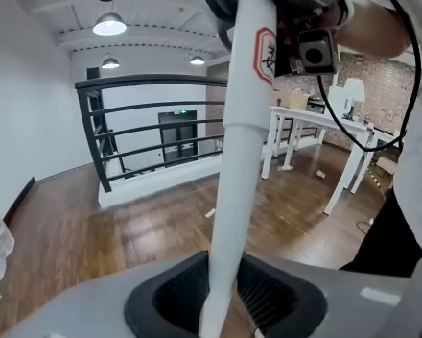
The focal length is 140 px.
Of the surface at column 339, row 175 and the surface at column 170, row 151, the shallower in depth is the surface at column 339, row 175.
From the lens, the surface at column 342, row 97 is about 0.79 metres away.
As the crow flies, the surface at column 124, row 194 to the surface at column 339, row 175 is 2.69 metres.
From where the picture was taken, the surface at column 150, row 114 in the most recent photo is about 5.72 metres away.
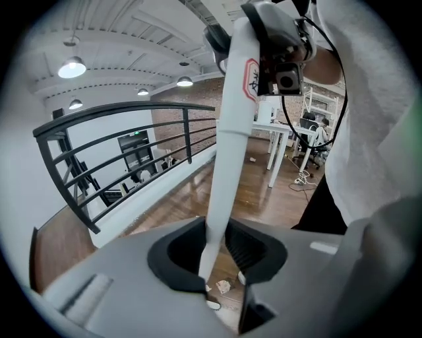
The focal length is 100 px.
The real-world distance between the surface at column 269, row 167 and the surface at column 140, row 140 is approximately 6.86 metres.
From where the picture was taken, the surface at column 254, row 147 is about 2.72 metres away.
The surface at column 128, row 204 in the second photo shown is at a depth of 0.81 metres.
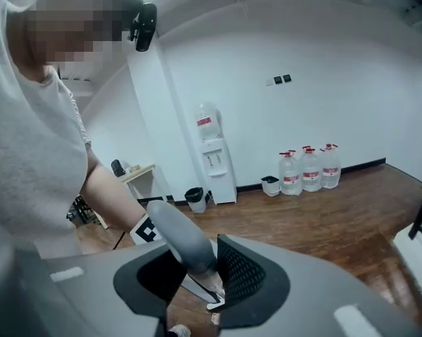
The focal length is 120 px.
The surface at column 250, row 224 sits 1.17 metres from the camera.
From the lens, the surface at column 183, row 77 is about 1.51 metres away.
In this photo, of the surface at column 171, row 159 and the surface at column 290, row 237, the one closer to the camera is the surface at column 290, row 237.
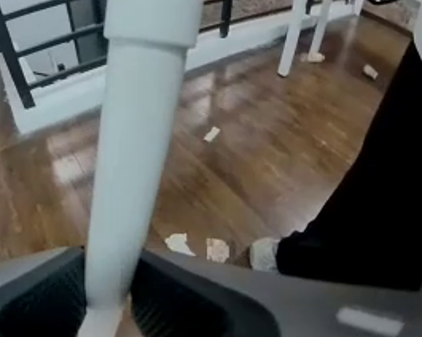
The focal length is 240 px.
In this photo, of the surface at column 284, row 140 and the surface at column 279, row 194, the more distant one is the surface at column 284, row 140.
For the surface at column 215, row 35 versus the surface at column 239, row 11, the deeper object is the surface at column 239, row 11.
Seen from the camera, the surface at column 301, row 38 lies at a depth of 2.18 metres.
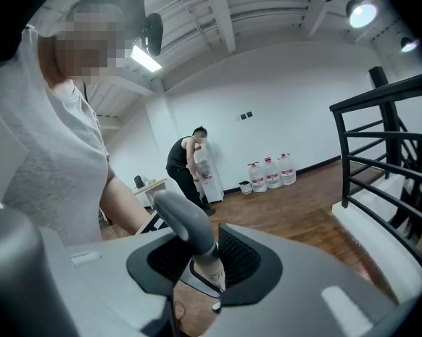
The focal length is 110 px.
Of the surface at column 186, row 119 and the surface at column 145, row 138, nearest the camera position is the surface at column 186, row 119.
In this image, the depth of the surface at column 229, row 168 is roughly 2.21 metres.
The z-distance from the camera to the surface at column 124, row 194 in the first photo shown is 1.18 metres.
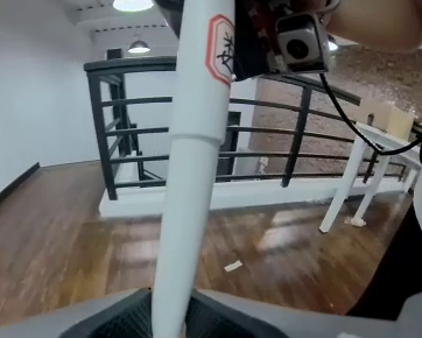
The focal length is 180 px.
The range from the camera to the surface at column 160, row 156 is 1.15 metres.
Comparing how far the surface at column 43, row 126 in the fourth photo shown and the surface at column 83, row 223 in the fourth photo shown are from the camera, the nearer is the surface at column 83, row 223 in the fourth photo shown.
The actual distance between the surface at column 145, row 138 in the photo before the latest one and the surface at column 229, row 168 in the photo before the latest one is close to 2.26 metres.
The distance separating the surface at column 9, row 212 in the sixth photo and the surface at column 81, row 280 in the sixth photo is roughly 1.20 metres.
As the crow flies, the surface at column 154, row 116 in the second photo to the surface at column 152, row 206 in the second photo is 6.67 metres.
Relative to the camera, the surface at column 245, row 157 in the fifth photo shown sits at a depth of 2.09 metres.
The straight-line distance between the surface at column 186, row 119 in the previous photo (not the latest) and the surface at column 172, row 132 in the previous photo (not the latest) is 0.41 metres.
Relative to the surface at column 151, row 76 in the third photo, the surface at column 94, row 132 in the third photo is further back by 0.82 metres.
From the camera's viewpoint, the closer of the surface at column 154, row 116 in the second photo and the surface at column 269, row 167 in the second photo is the surface at column 269, row 167 in the second photo.
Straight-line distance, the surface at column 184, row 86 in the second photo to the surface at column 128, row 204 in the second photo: 5.52 metres.
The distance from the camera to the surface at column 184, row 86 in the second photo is 4.03 metres.
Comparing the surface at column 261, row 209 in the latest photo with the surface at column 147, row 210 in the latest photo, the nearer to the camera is the surface at column 147, row 210 in the latest photo.
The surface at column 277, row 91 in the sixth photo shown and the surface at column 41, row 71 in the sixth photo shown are 6.26 metres apart.
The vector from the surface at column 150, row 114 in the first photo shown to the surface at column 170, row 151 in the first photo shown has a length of 2.01 metres.
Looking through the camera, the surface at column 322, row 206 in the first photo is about 1.11 metres away.
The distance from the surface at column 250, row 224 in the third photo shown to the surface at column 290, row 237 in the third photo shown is 0.41 metres.
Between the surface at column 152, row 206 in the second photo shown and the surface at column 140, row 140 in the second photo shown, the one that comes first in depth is the surface at column 152, row 206 in the second photo shown.
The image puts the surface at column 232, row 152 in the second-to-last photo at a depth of 2.13 metres.
